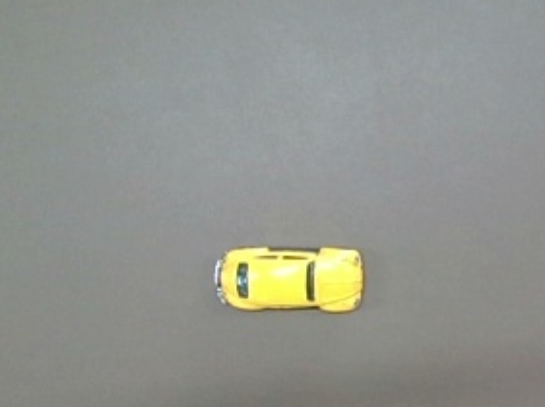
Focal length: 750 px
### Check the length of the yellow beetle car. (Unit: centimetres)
11.1

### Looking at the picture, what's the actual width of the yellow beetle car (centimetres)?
4.5

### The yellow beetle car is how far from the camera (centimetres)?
55.3

